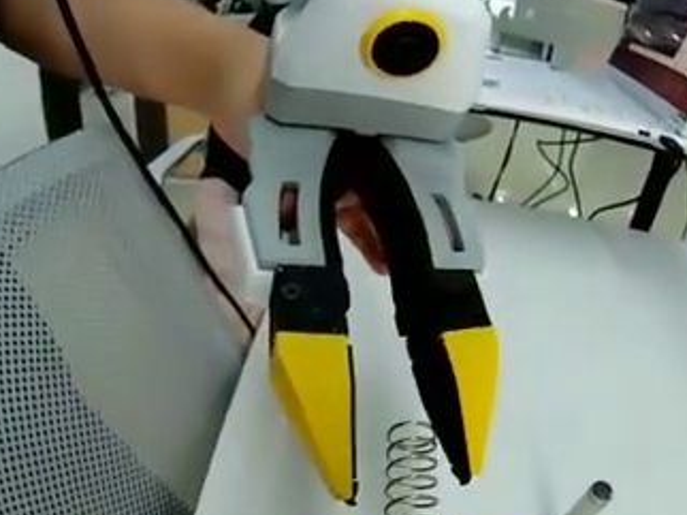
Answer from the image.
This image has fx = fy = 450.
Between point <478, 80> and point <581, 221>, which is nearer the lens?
Point <478, 80>
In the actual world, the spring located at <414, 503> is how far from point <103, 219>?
19.6 centimetres
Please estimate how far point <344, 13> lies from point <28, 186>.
15.4 centimetres
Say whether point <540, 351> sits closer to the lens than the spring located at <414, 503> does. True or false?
False
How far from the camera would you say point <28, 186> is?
17.0 centimetres
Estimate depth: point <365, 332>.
32.1 centimetres
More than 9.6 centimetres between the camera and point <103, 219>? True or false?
True
